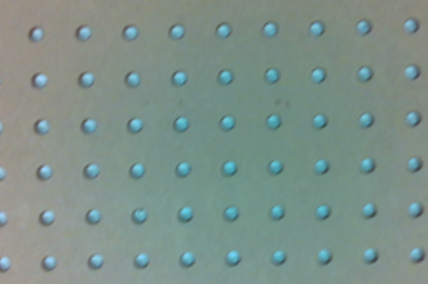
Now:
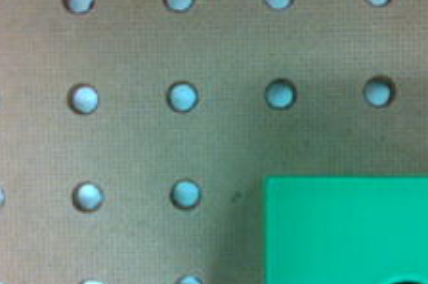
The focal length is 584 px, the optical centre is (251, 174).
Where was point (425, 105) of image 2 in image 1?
out of view
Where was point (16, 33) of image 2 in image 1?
out of view
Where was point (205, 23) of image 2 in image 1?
[14, 277]
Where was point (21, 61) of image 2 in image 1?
out of view
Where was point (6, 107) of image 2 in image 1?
out of view
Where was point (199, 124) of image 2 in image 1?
out of view
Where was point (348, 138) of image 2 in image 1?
out of view
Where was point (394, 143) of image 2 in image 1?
out of view
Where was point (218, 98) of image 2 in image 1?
out of view
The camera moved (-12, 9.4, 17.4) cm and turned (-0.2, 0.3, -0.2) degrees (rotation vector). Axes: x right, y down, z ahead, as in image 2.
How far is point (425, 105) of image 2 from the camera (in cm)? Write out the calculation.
Same point in image 1: out of view, so can't triangulate
Estimated depth ≈ 15.0 cm
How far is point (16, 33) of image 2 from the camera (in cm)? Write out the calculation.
Same point in image 1: out of view, so can't triangulate
Estimated depth ≈ 15.0 cm
